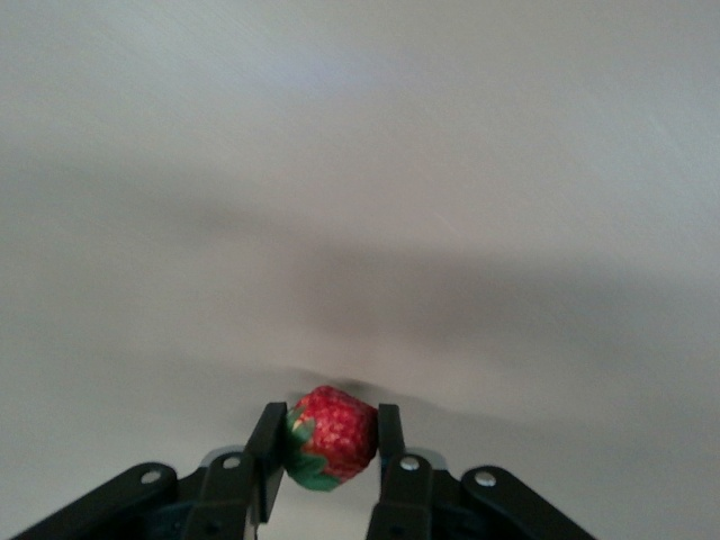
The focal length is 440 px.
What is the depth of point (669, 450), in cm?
17.3
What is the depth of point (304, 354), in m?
0.172
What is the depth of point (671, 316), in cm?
16.0
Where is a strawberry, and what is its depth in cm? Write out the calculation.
Position in the image: (331, 424)
Opposite edges: (328, 491), (334, 389)
Apparent size = √((334 − 328)² + (491 − 389)²) = 102 px
Real size ≈ 3.2 cm
Depth = focal length × real size ÷ apparent size = 440 × 3.2 ÷ 102 = 13.8 cm
